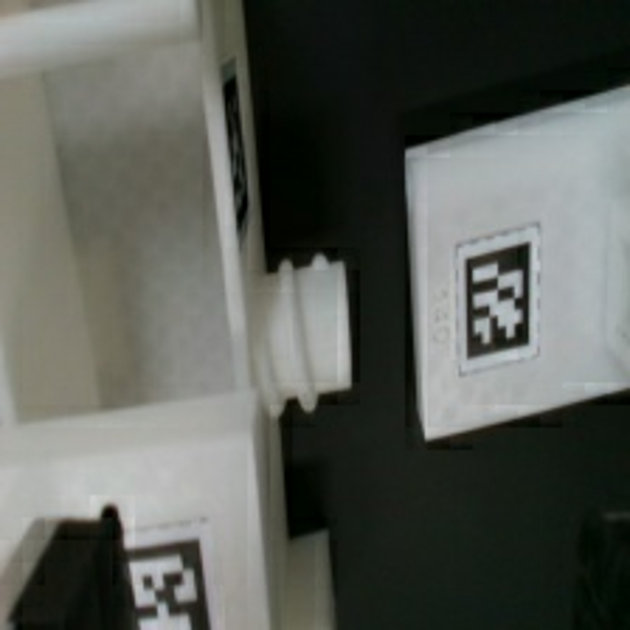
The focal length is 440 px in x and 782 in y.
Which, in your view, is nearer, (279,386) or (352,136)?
(279,386)

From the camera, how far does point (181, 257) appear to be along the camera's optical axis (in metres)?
0.143

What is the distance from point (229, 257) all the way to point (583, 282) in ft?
0.373

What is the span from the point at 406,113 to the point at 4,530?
0.125 metres

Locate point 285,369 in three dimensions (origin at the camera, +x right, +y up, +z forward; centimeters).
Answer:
(-0.9, -0.9, 11.4)

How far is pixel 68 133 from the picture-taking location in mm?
134

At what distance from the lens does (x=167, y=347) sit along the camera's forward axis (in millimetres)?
150

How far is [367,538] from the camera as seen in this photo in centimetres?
17.6

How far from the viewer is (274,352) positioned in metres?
0.114

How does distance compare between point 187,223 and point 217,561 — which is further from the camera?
point 187,223

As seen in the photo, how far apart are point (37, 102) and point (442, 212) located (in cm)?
12.0

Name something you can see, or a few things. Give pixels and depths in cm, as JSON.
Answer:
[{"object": "round peg", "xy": [305, 324], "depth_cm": 11.4}]

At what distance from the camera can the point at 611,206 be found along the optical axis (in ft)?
0.455

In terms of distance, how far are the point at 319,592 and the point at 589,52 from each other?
0.133 metres

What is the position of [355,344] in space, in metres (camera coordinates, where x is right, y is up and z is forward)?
(0.013, -0.007, 0.159)

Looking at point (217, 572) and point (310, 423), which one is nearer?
point (217, 572)

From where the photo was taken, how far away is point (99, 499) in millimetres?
100

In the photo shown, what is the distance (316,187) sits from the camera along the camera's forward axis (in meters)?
0.147
